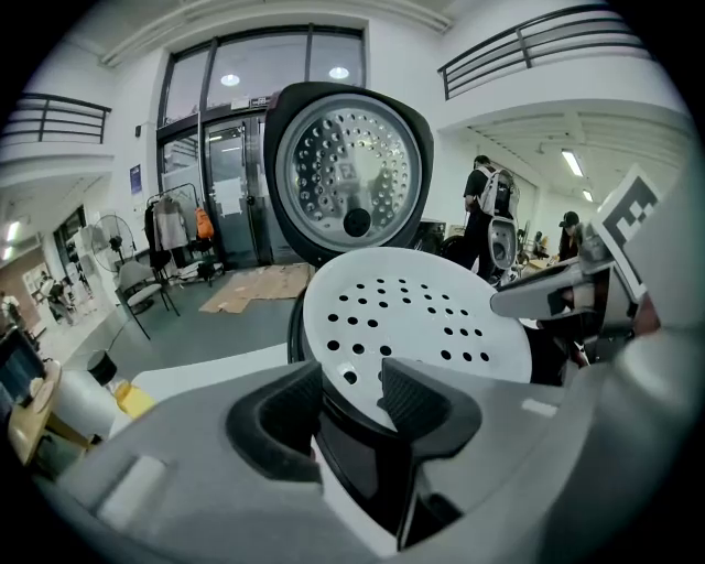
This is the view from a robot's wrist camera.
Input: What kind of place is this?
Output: It is a large indoor room with white walls, tall windows and railings on an upper level.
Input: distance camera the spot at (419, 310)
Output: About 16.1 centimetres
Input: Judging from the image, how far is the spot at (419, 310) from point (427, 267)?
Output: About 5.6 centimetres
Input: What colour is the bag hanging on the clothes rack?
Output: orange
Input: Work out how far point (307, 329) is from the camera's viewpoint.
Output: About 11.6 centimetres
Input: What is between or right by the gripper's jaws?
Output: a round white plate with holes
